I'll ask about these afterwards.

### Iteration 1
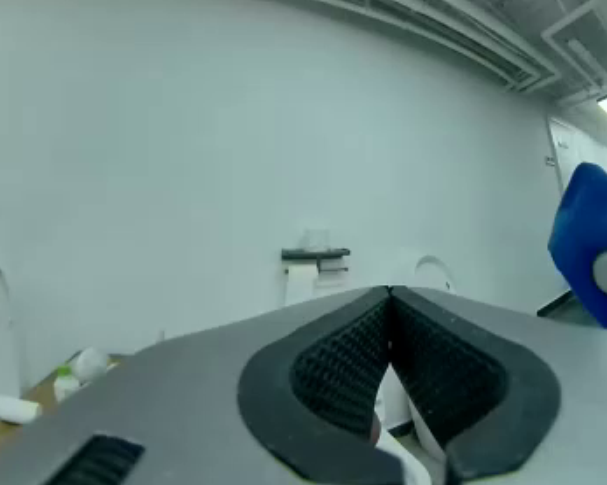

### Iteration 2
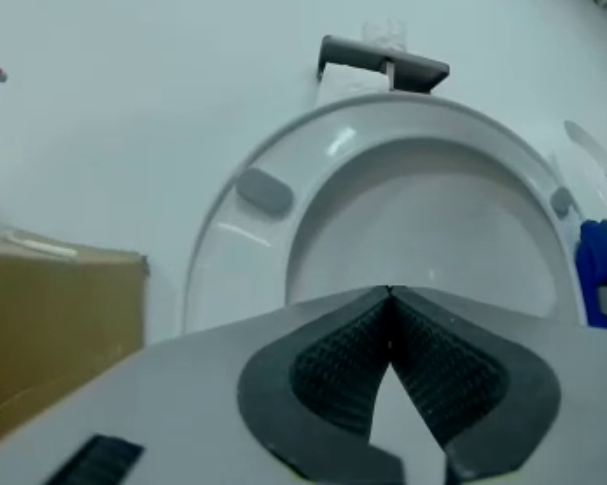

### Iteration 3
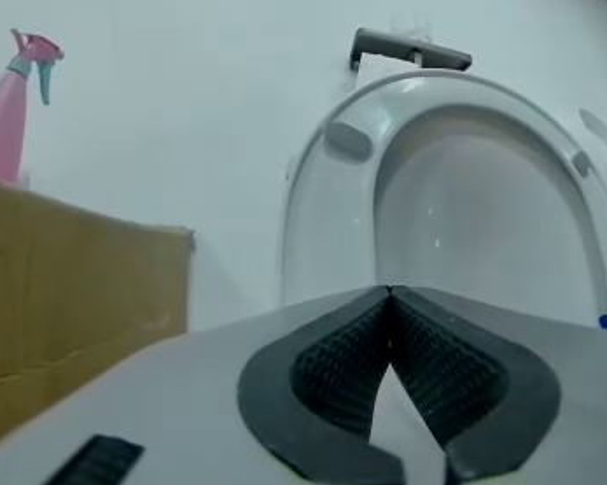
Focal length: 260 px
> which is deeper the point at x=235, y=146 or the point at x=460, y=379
point at x=235, y=146
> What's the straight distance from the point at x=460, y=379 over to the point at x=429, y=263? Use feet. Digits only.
0.4
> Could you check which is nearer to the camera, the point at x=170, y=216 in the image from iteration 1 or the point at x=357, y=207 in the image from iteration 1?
point at x=170, y=216 in the image from iteration 1
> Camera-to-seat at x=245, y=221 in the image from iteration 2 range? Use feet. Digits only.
0.6
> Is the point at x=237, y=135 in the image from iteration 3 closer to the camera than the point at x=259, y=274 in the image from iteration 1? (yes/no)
Yes.
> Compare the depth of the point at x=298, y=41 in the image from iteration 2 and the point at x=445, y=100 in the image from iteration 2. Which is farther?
point at x=298, y=41 in the image from iteration 2
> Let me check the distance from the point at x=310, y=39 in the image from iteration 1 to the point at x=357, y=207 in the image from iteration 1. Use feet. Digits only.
3.5
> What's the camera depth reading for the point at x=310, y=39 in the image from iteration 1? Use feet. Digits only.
4.3
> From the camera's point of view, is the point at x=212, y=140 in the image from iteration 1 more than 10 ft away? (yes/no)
No.
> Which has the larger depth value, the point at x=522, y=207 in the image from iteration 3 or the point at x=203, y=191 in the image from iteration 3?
point at x=203, y=191 in the image from iteration 3
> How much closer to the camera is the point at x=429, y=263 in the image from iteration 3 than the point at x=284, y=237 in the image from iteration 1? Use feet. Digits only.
3.6
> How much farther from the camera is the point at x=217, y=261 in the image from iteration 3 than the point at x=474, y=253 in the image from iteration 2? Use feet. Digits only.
1.0
